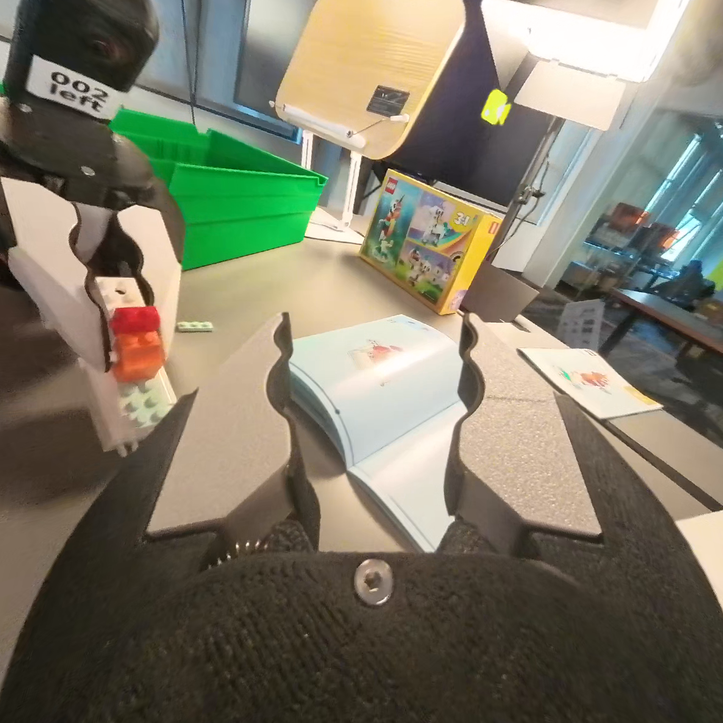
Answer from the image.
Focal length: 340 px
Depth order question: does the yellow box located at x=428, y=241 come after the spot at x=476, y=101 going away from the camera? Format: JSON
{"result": false}

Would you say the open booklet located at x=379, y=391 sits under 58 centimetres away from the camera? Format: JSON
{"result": true}

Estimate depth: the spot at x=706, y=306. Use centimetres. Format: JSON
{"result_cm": 420.4}

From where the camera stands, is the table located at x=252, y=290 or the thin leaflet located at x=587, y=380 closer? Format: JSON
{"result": "table"}

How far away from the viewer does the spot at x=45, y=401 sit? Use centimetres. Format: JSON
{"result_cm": 18.7}

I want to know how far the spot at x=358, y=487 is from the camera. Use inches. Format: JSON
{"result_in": 8.0}

